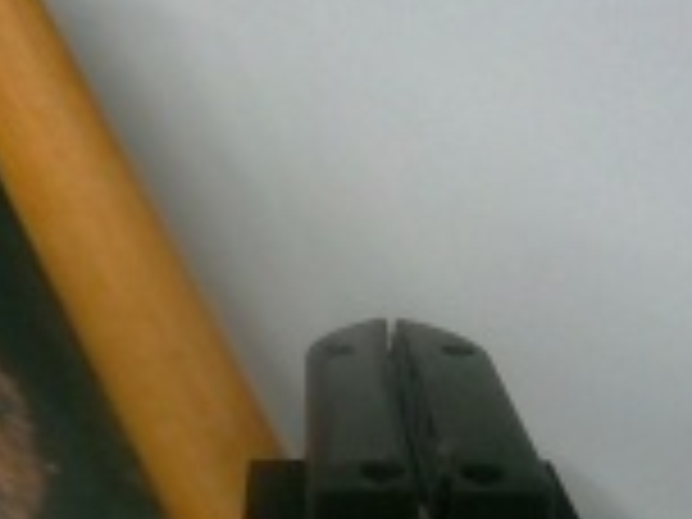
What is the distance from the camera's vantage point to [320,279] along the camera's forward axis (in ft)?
0.50

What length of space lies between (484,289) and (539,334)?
0.036 ft

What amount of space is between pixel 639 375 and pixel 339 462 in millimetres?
79

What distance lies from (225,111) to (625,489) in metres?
0.09

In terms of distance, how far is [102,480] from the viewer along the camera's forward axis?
0.11m

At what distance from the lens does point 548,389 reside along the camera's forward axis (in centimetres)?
14.5

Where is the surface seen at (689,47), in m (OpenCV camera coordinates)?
(0.061, -0.037, 0.184)

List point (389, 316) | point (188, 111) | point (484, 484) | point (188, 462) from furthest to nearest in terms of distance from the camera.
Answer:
point (188, 111), point (389, 316), point (188, 462), point (484, 484)

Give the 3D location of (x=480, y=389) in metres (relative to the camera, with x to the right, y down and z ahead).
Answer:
(0.012, 0.012, 0.091)

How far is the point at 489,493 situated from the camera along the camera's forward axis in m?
0.07

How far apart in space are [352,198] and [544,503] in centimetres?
9.3

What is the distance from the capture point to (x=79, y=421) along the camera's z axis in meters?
0.11

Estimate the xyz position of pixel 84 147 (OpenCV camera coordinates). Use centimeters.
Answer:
(-3.2, -1.3, 12.0)

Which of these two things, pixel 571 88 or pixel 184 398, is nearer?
pixel 184 398

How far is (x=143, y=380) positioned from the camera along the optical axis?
111 millimetres

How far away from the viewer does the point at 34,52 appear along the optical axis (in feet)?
0.40

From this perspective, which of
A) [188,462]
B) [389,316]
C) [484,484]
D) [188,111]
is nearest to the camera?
[484,484]

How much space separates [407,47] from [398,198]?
1.32 inches

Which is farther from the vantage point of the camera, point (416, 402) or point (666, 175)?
point (666, 175)

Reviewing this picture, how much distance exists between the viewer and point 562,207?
163 mm

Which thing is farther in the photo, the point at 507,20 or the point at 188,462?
the point at 507,20

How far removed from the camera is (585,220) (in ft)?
0.53

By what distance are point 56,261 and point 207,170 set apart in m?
0.05
